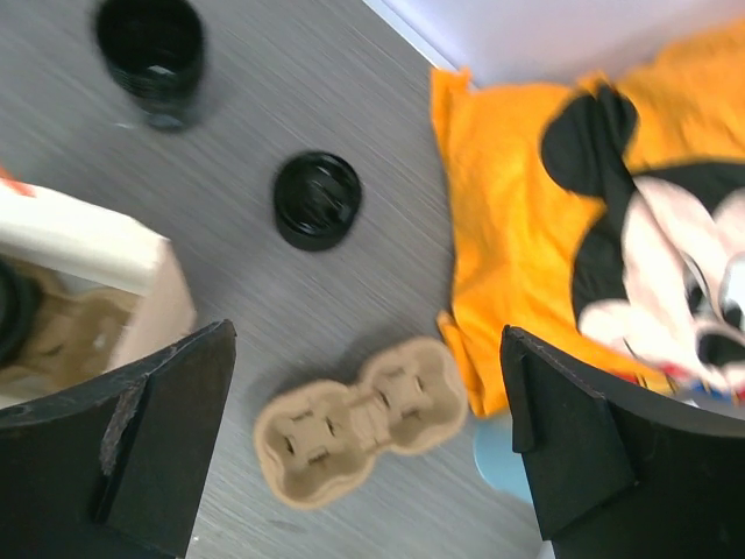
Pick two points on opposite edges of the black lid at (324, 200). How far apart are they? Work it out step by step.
Actual span ≈ 8.4 cm
Edges: (274, 200), (360, 200)
Span in pixels = 360 − 274 = 86 px
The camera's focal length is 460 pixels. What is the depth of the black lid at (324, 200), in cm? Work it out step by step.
Depth = focal length × actual span ÷ span in pixels = 460 × 8.4 ÷ 86 = 44.9 cm
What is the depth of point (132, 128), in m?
0.474
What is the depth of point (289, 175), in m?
0.448
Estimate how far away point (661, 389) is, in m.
0.493
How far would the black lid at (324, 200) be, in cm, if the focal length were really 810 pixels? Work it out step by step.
Depth = focal length × actual span ÷ span in pixels = 810 × 8.4 ÷ 86 = 79.1 cm
